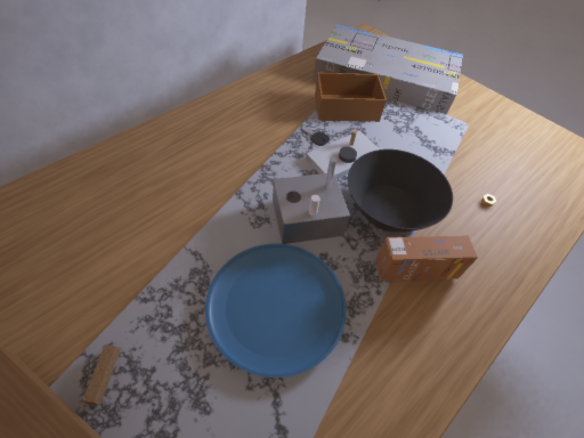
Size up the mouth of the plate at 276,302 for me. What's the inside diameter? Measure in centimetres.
15 cm

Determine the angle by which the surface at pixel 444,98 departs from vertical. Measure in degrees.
1°

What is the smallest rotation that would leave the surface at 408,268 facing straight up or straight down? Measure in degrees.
90°

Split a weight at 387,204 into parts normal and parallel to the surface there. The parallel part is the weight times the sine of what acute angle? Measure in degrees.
0°

